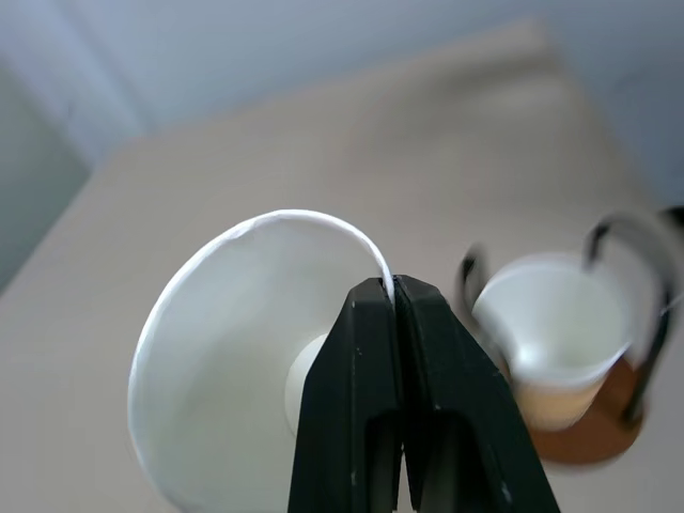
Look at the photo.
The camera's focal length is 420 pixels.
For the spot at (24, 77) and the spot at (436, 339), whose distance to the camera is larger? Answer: spot at (24, 77)
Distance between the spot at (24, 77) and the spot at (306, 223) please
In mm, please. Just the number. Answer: 1043
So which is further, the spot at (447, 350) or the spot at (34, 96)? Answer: spot at (34, 96)
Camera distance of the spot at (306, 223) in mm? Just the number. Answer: 104
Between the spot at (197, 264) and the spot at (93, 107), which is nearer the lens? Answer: spot at (197, 264)
